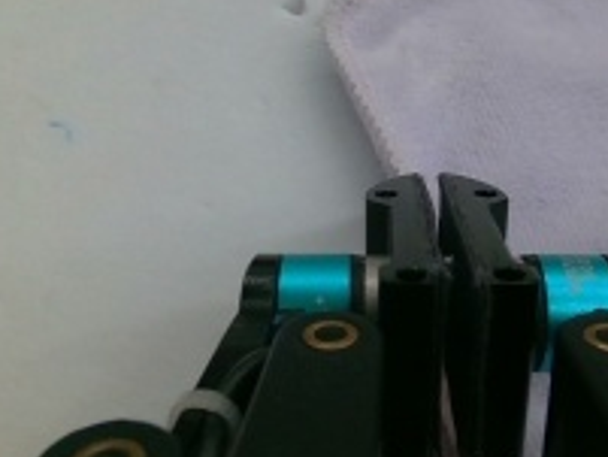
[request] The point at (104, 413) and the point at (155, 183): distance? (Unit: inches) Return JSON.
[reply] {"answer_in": 1.7}
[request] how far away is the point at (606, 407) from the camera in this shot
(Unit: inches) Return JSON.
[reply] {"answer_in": 2.3}
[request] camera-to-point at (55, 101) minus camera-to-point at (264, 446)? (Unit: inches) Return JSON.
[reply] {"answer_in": 3.4}
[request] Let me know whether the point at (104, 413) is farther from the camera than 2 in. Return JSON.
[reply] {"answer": true}
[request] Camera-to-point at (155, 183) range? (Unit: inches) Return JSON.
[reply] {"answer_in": 5.1}
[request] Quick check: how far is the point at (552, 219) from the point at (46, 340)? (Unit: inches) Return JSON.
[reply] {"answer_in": 3.4}
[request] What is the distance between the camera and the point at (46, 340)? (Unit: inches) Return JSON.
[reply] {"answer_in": 4.5}
